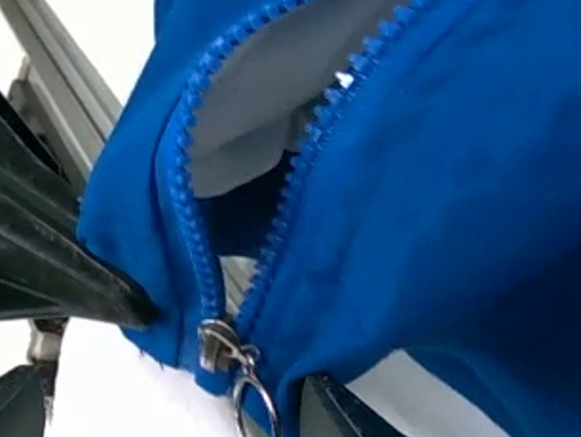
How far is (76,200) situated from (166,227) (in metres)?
0.026

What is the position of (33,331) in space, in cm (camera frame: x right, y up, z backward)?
(-16.6, -7.2, -46.1)

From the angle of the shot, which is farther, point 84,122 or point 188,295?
point 84,122

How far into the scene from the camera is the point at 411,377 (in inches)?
8.95

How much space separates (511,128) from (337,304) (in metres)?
0.045

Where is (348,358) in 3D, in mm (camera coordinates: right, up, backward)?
(11, -27, -145)

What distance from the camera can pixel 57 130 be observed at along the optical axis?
45.9 cm

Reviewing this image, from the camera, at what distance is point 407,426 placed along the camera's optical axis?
0.225 metres

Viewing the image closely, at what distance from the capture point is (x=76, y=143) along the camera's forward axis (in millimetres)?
433

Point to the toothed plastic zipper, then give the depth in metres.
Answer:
(333, 124), 0.131 metres

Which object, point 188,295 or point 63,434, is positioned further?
point 63,434

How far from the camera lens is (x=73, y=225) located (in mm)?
165

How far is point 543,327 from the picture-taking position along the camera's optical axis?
0.594 feet

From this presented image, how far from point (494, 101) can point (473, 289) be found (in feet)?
0.112

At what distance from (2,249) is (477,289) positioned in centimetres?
10.8

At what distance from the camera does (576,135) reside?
0.409 ft

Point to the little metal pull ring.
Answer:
(253, 418)

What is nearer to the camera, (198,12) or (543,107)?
(543,107)

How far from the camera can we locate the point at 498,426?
0.662 ft
